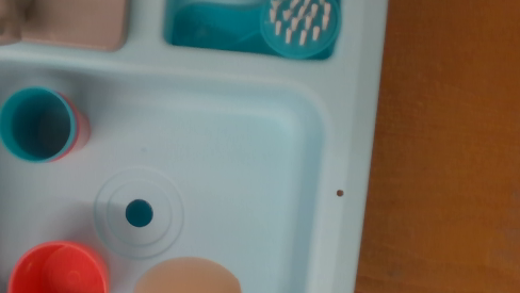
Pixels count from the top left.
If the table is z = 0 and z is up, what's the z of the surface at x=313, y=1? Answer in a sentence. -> Measured up from the table, the surface at x=313, y=1 is at 9.9 cm.
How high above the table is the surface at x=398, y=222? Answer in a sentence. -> Relative to the table, the height of the surface at x=398, y=222 is 0.0 cm.
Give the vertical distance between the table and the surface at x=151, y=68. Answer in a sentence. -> Relative to the table, the height of the surface at x=151, y=68 is 9.5 cm.
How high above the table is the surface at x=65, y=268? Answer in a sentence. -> Relative to the table, the height of the surface at x=65, y=268 is 4.2 cm.
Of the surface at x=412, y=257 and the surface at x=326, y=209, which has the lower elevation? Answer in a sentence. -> The one that's lower is the surface at x=412, y=257.
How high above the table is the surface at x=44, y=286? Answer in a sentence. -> Measured up from the table, the surface at x=44, y=286 is at 4.5 cm.
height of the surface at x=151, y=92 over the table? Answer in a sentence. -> Measured up from the table, the surface at x=151, y=92 is at 3.8 cm.
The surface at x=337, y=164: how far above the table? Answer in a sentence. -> The surface at x=337, y=164 is 9.7 cm above the table.
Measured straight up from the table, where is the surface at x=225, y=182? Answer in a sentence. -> Measured up from the table, the surface at x=225, y=182 is at 3.5 cm.
